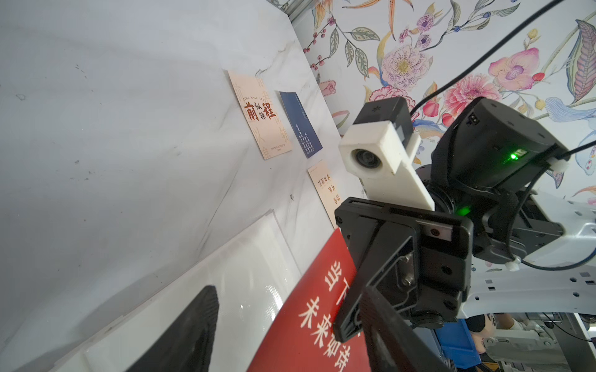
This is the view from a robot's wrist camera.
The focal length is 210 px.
jaw tip to the red card distance (cm):
3
